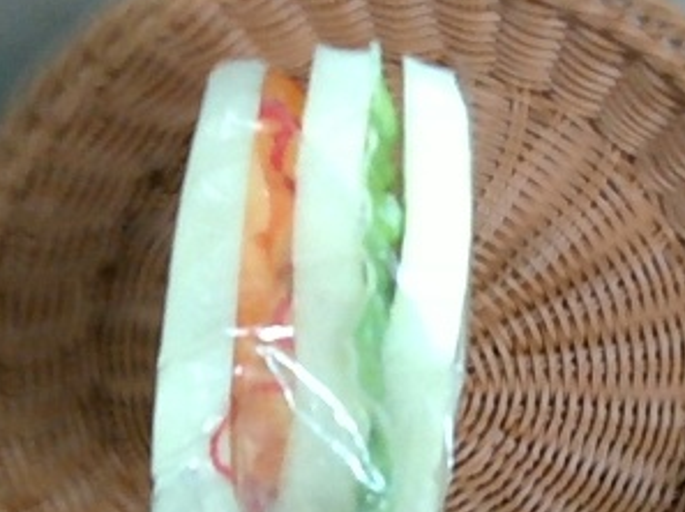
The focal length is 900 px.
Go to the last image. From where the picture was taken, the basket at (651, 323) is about thirty centimetres away.
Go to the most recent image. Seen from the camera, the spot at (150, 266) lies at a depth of thirty-two centimetres.
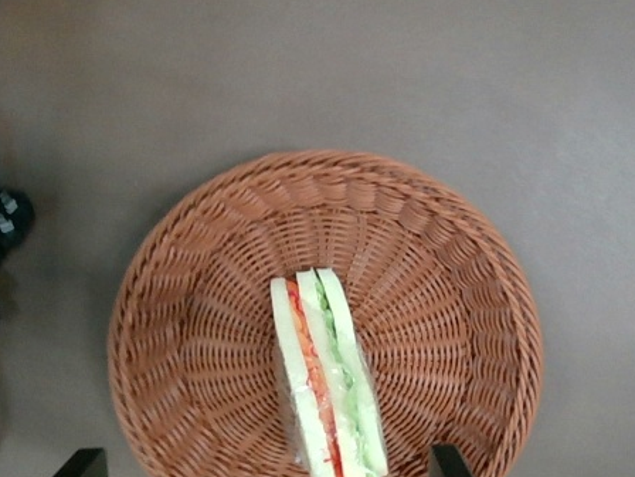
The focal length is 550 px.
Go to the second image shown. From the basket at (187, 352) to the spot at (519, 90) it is thirty-one centimetres.
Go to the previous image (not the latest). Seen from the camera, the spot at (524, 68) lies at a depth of twenty-eight centimetres.
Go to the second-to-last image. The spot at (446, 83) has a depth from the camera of fifteen centimetres.
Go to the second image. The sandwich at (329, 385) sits thirty-three centimetres from the camera.
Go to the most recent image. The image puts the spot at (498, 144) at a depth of forty centimetres.
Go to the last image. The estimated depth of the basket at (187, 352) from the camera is forty-one centimetres.
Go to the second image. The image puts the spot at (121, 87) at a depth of forty centimetres.
